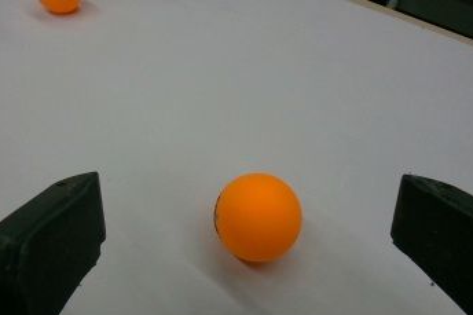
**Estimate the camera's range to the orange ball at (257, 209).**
About 12.4 centimetres from the camera.

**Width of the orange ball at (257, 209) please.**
The orange ball at (257, 209): about 3.8 centimetres.

